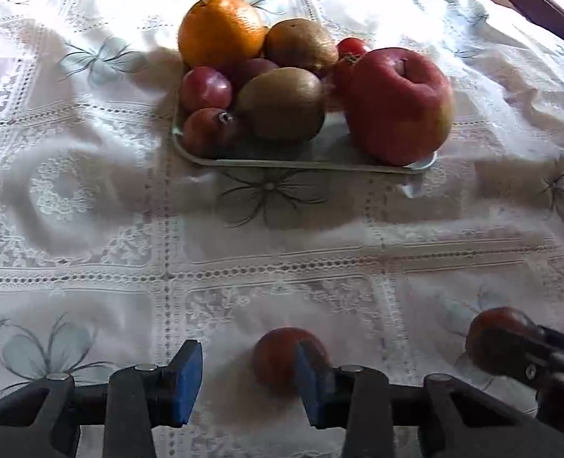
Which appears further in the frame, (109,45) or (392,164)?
(109,45)

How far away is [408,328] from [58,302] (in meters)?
0.208

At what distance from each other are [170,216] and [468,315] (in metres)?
0.201

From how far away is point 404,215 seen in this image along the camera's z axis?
272mm

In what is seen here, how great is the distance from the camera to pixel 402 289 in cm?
24.4

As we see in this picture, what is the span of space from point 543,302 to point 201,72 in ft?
0.962

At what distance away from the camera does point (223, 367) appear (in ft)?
0.678

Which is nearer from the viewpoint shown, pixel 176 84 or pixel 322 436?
pixel 322 436

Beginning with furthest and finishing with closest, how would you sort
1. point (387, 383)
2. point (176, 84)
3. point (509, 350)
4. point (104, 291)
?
point (176, 84)
point (104, 291)
point (509, 350)
point (387, 383)

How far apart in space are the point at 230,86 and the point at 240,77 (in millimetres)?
11

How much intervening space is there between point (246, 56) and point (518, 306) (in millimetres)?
263

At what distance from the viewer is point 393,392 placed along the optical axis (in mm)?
98

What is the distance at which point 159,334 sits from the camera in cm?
21.1

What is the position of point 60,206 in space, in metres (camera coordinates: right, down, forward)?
(-0.139, -0.016, 0.228)

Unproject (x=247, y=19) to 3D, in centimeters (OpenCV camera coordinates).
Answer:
(-2.3, -15.6, 27.1)

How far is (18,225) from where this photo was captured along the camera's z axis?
219 mm

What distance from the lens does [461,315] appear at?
0.235m

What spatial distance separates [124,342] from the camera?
203 millimetres

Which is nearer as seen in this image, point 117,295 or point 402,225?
point 117,295

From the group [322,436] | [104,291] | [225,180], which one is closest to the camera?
[322,436]

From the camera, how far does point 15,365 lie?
0.589 ft

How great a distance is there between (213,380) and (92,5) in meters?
0.364

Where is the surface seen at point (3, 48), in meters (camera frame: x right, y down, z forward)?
(-0.236, -0.163, 0.264)
